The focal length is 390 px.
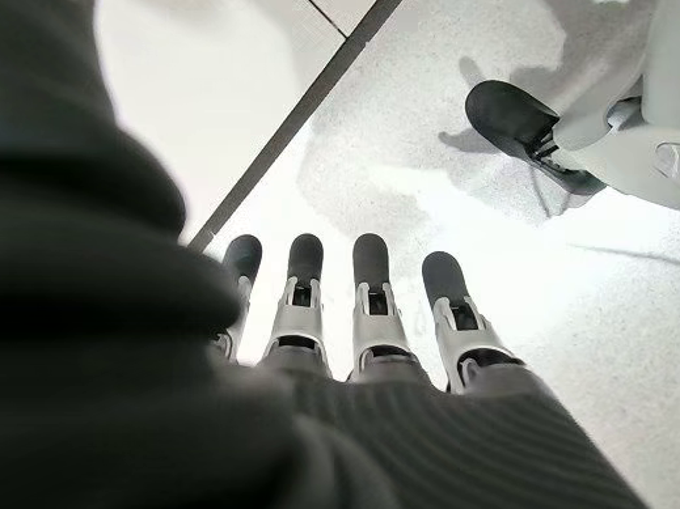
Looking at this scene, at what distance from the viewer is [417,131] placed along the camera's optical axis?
50.5cm

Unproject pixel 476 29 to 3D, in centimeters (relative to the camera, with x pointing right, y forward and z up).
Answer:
(15.9, 46.6, 26.5)

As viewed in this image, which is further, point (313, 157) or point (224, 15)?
point (313, 157)

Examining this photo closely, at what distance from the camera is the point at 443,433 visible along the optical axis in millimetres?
63

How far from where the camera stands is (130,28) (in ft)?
0.827

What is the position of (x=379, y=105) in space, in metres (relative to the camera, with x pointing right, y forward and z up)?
(0.051, 0.512, 0.197)

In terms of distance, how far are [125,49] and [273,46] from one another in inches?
5.96

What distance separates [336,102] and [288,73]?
12.3 cm

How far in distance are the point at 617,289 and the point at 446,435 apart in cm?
49.3

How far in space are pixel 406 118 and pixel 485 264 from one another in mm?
211

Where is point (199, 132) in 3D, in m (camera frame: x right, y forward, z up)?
(-0.144, 0.383, 0.126)

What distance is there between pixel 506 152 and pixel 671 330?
25.9 centimetres

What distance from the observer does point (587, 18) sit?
434 millimetres

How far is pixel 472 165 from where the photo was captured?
49.2cm

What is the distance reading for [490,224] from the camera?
496mm

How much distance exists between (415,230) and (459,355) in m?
0.437

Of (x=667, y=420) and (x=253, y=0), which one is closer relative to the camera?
(x=253, y=0)

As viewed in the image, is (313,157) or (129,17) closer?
(129,17)

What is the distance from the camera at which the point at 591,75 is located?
44.1 cm

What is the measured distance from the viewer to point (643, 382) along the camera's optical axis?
0.467 m

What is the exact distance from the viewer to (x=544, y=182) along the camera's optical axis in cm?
47.1
